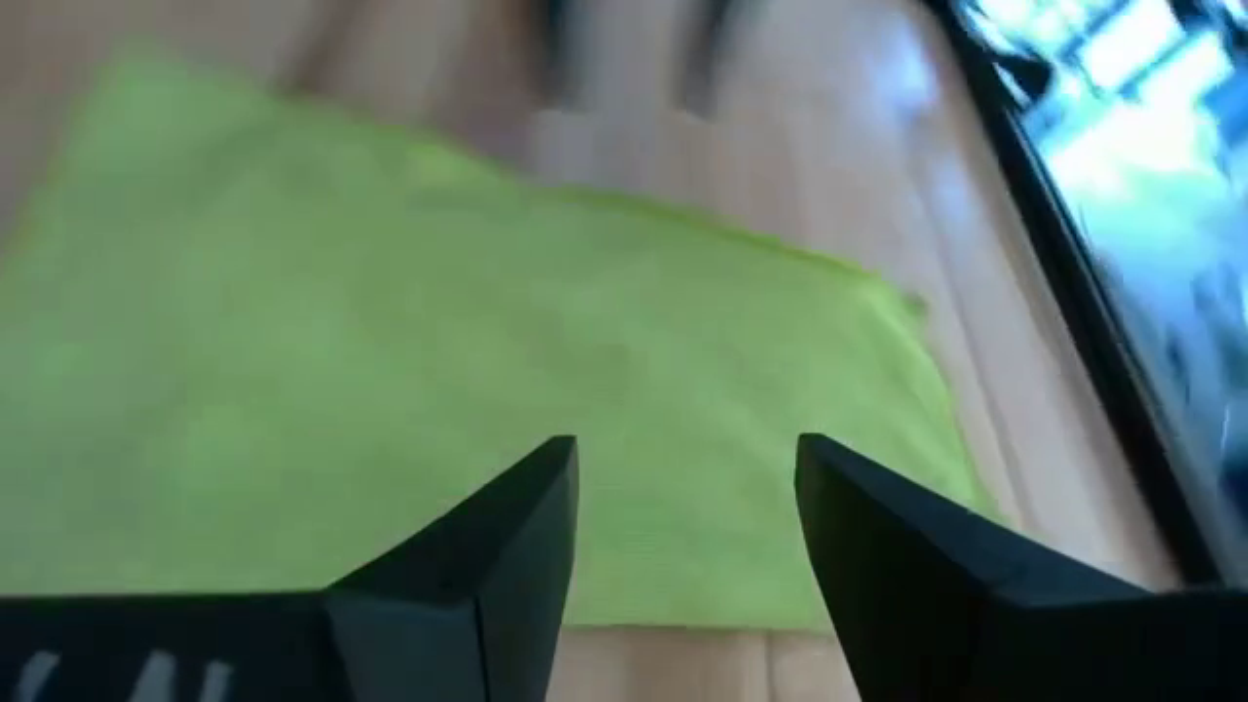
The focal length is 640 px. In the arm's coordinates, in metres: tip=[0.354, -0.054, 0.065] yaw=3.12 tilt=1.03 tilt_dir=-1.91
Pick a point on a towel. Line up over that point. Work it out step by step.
Towel: at (486, 371)
Spot straight below the gripper: (539, 567)
Gap right in the picture ≈ -0.022 m
Gap up in the picture ≈ 0.054 m
Picture right, in the arm's axes = (cos(yaw), sin(yaw)) = (cos(3.12), sin(3.12)) = (-1.000, 0.022)
Picture up, in the arm's axes = (-sin(yaw), cos(yaw)) = (-0.022, -1.000)
Move = gap right · picture right + gap up · picture up = -0.022 · (-1.000, 0.022) + 0.054 · (-0.022, -1.000) = (0.021, -0.054) m
New position = tip + move = (0.354, -0.054) + (0.021, -0.054) = (0.375, -0.108) m
Distance to move = √(0.021² + (-0.054)²) = 0.058 m
Lined up already (within 0.02 m)? 0.058 ≥ 0.02, so no
